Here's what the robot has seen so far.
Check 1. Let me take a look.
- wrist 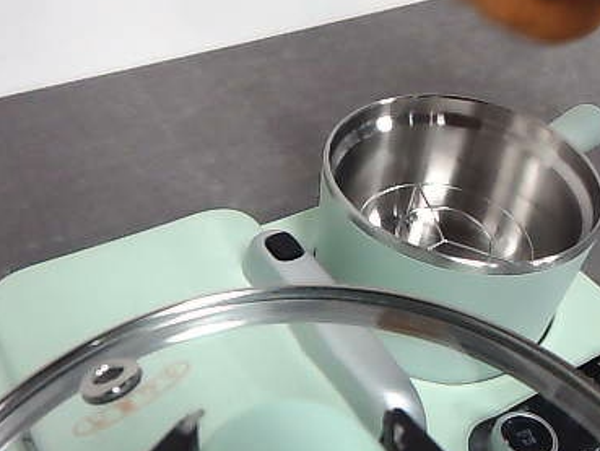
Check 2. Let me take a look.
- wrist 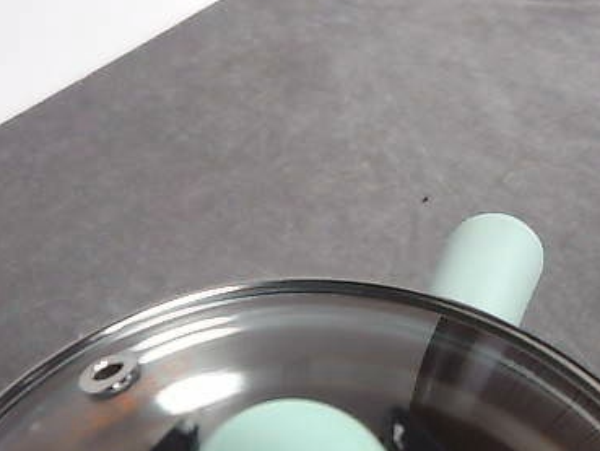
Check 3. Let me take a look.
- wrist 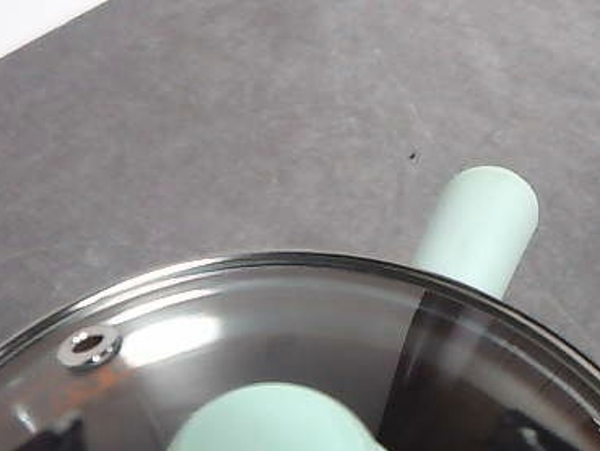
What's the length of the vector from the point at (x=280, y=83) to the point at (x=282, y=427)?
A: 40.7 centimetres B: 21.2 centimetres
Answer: A
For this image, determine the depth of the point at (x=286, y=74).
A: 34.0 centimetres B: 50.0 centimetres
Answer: B
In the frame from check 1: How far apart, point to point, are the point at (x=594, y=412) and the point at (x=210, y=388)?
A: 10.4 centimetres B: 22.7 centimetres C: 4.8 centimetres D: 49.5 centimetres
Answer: B
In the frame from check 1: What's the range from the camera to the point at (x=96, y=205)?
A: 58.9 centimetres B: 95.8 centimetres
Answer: A
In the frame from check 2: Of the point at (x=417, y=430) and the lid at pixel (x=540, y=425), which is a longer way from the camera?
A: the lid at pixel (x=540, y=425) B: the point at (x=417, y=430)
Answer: A
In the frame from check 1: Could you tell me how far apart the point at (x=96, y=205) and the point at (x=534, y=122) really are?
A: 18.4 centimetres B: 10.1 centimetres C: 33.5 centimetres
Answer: C
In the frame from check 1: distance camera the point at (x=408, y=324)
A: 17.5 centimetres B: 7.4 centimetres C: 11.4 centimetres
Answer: A
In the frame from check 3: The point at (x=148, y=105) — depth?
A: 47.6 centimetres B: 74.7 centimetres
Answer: A
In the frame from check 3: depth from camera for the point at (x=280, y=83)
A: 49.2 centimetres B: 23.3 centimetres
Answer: A
